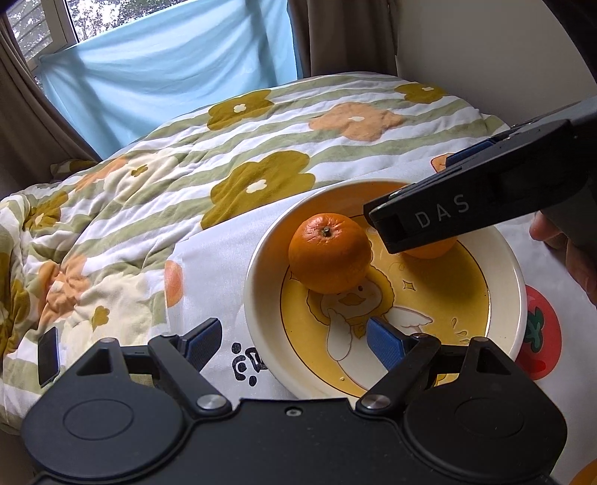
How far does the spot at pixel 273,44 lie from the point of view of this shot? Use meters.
Approximately 1.140 meters
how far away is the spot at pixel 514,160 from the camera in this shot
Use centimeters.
Approximately 6.3 centimeters
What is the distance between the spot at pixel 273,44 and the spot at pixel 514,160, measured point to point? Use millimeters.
Approximately 1543 millimeters
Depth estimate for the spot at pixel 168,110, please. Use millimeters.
Approximately 1180 millimeters
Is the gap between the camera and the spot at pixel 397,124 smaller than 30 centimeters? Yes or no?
No
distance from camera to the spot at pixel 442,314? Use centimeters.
Approximately 17.7 centimeters
